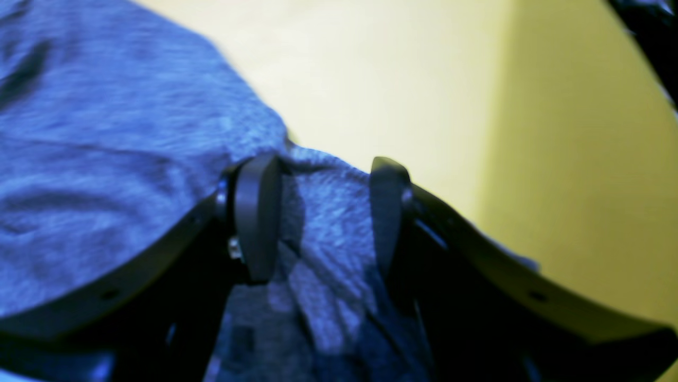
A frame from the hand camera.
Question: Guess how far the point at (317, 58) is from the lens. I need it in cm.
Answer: 14.1 centimetres

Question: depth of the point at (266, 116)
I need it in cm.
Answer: 12.3 centimetres

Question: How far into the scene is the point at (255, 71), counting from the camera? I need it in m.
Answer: 0.142 metres

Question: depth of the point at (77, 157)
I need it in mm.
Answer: 133 millimetres

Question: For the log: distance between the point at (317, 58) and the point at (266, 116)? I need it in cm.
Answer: 4.3 centimetres

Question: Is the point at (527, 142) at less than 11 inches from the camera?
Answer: yes

